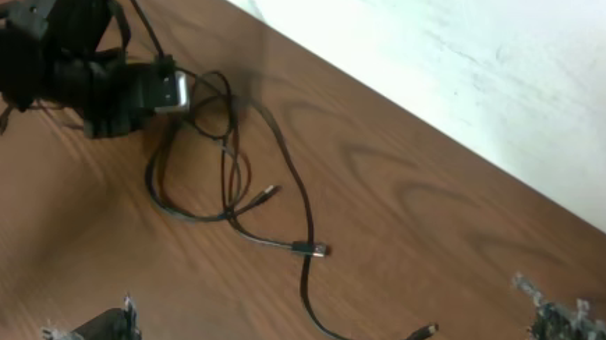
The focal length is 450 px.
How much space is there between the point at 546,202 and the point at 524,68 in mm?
188

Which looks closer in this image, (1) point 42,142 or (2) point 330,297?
(2) point 330,297

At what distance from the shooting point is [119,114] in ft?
1.768

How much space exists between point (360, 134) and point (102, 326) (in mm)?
552

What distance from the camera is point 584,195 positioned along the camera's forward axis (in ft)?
1.647

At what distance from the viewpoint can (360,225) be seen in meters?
0.550

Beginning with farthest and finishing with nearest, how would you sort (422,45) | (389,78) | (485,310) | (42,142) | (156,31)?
(156,31), (42,142), (389,78), (422,45), (485,310)

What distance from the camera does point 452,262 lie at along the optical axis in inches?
20.26

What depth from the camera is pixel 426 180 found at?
573 millimetres

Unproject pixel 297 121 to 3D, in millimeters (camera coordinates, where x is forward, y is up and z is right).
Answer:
(638, 67, -7)

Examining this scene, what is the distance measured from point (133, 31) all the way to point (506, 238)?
2.132 feet

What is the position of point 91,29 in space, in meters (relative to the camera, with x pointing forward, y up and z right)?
(0.463, 0.139, -0.210)

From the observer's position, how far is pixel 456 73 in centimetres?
51.9

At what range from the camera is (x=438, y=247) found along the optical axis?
0.526 meters

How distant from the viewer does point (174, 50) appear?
732 mm

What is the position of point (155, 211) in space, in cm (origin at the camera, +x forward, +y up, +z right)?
(58.2, -5.3, -18.7)

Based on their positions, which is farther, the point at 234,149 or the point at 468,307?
the point at 234,149

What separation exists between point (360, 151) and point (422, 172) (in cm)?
8.7

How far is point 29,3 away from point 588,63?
0.511 meters

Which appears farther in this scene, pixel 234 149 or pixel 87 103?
pixel 234 149

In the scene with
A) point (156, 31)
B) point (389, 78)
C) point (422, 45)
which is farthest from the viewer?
point (156, 31)

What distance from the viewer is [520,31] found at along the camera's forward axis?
424 millimetres

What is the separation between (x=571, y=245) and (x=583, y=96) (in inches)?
7.49
